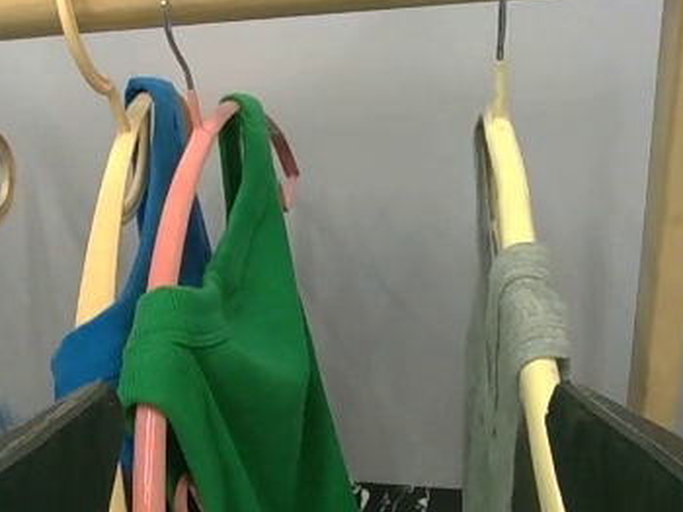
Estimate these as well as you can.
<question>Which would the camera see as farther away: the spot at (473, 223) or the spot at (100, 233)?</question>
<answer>the spot at (473, 223)</answer>
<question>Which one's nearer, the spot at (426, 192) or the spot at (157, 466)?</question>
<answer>the spot at (157, 466)</answer>
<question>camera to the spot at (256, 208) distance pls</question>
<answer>41.6 centimetres</answer>
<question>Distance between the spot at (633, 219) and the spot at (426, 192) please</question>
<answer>17.0 centimetres</answer>
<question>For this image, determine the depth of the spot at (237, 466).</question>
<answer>33.3 centimetres</answer>
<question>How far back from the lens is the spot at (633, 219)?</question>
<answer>62.8 centimetres</answer>
